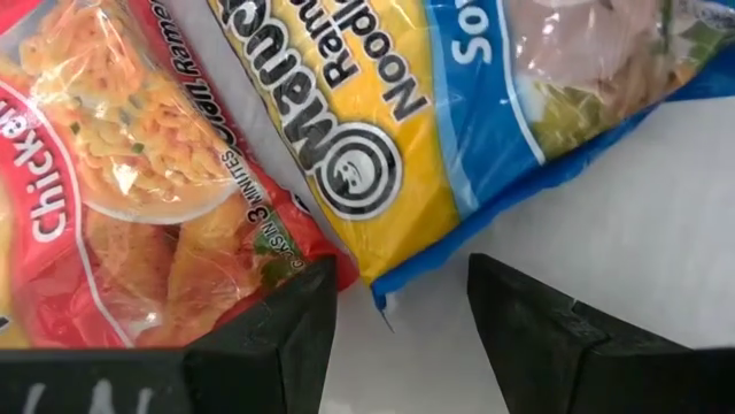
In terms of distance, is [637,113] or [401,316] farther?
[401,316]

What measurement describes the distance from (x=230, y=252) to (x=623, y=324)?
0.275 ft

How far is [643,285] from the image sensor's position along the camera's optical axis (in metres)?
0.099

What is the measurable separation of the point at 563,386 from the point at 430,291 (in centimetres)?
4.8

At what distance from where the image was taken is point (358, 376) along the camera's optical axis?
0.353ft

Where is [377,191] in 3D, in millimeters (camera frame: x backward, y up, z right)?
(-82, 4, 1)

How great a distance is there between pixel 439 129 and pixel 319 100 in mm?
29

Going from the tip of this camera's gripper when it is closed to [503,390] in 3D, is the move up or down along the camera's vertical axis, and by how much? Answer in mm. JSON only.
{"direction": "down", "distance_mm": 22}

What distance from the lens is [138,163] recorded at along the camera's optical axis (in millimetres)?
91

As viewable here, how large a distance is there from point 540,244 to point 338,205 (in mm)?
60

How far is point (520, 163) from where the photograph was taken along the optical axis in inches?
2.96

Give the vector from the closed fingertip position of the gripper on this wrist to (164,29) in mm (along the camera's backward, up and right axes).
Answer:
(-1, 73, -72)

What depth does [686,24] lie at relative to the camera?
0.073m

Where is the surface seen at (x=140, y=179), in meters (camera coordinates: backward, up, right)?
(-0.091, 0.008, -0.057)

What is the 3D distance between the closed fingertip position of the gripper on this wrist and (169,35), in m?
0.100

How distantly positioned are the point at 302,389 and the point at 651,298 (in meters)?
0.093

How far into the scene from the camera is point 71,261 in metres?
0.089

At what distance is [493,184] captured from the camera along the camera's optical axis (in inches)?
2.99

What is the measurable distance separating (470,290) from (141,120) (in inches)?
3.84

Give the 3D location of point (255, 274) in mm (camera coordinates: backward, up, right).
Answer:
(-93, -16, -29)

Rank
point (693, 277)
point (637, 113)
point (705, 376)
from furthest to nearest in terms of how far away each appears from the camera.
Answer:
point (693, 277) > point (637, 113) > point (705, 376)

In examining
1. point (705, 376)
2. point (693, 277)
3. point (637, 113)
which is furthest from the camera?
point (693, 277)

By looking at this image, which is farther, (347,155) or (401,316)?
(401,316)

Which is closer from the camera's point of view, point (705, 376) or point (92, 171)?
point (705, 376)

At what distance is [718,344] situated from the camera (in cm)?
9.4

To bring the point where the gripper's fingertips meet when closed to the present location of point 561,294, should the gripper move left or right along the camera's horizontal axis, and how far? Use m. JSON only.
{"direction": "right", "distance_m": 0.030}

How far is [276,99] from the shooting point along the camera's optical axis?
0.296 feet
